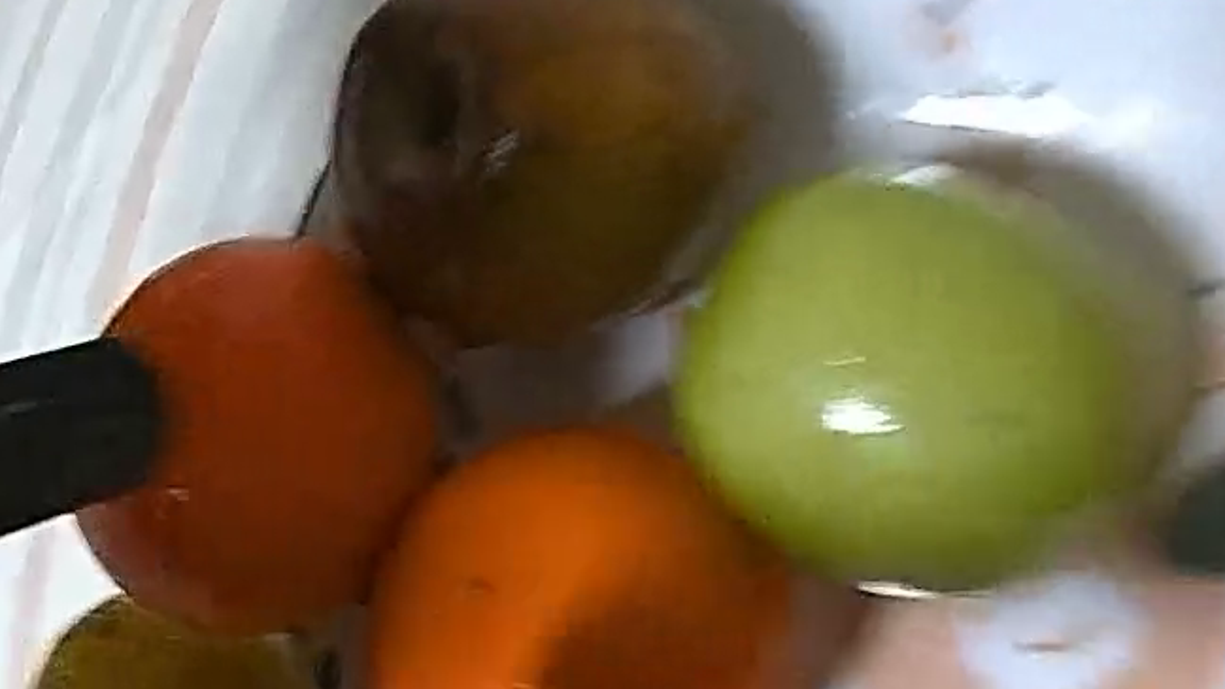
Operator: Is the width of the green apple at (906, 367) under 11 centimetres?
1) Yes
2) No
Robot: 1
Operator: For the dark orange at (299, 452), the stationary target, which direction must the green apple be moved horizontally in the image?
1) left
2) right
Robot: 1
